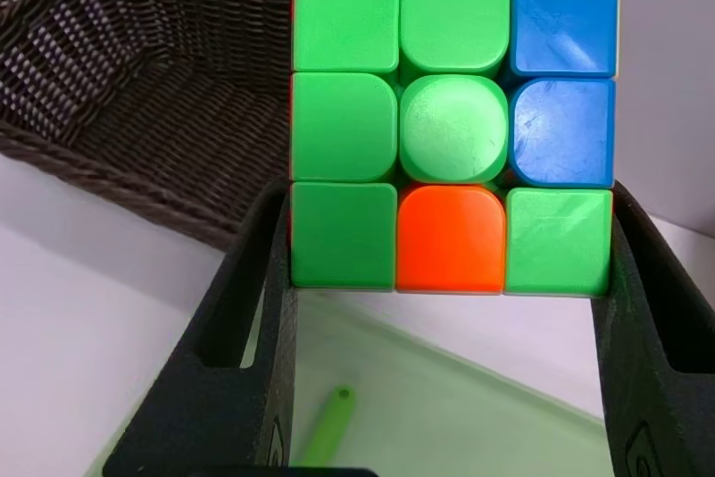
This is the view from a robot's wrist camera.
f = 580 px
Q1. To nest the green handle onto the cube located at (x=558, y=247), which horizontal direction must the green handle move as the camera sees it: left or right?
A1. right

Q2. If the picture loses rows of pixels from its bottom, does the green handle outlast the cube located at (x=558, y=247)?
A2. no

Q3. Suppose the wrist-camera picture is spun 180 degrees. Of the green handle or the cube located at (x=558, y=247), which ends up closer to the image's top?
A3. the green handle

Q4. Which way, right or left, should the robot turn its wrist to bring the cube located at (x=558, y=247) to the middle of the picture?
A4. right

